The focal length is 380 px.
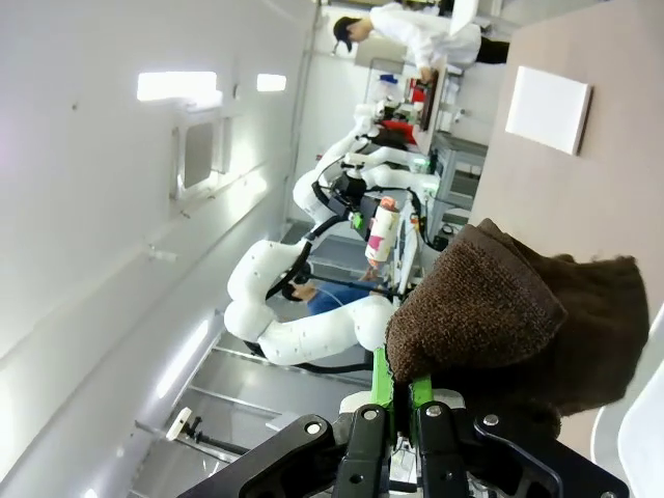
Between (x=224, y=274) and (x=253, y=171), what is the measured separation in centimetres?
125.4

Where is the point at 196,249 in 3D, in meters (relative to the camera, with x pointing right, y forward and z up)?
(-1.187, 3.329, 0.100)

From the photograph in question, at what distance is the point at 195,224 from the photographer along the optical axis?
10.534ft

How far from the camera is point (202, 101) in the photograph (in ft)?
9.17

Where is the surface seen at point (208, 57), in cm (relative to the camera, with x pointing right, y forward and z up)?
(-95.4, 265.4, 163.3)

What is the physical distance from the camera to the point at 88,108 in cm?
160.5

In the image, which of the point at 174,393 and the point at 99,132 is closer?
the point at 99,132

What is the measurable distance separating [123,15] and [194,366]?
3258 mm

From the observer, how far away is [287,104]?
16.262 feet

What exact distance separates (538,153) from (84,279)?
2.22m

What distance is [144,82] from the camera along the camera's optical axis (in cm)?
200.3

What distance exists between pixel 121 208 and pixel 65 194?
52.5 centimetres

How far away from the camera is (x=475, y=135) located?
121.82 inches

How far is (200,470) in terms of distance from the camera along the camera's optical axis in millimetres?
2665

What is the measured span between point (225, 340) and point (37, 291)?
9.003 ft

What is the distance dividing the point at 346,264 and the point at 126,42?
4.41 m

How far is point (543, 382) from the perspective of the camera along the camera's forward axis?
0.12 m

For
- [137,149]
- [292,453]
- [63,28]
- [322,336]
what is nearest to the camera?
[292,453]

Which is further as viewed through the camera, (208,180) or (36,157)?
(208,180)

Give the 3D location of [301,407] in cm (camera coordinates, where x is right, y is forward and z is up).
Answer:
(-24.9, 357.3, -145.8)

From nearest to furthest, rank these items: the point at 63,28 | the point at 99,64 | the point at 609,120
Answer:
the point at 609,120 → the point at 63,28 → the point at 99,64

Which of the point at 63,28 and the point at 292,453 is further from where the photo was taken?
the point at 63,28

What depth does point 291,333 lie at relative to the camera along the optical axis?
86.9 cm
